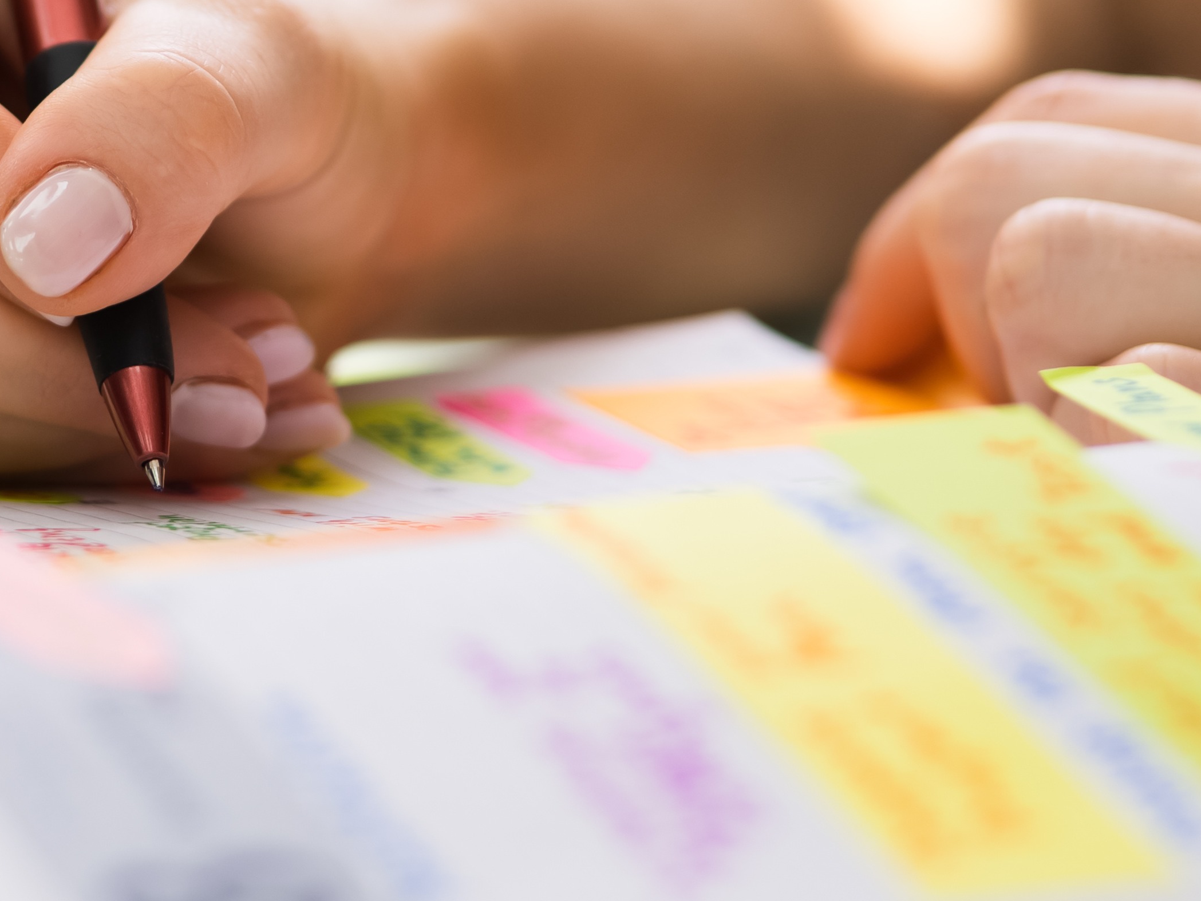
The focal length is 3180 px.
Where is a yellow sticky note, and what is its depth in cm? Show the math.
Location: (859, 694)
Endpoints: (580, 510), (1108, 883)
Size in the image = √((1108 - 580)² + (883 - 510)²) = 646 px
Real size ≈ 6.0 cm
Depth = focal length · real size / size in the image = 3180 · 6.0 / 646 = 29.5 cm
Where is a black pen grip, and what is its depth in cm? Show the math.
Location: (124, 316)
Endpoints: (48, 47), (139, 367)
Size in the image = √((139 - 48)² + (367 - 47)²) = 333 px
Real size ≈ 4.3 cm
Depth = focal length · real size / size in the image = 3180 · 4.3 / 333 = 41.1 cm
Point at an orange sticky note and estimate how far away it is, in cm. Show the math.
Location: (750, 409)
Endpoints: (576, 401), (924, 401)
Size in the image = 924 - 576 = 348 px
Real size ≈ 5.1 cm
Depth = focal length · real size / size in the image = 3180 · 5.1 / 348 = 46.6 cm
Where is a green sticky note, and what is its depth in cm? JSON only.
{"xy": [1179, 415], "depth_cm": 36.2}
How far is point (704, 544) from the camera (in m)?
0.316
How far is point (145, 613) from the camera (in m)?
0.299
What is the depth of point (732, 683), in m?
0.295
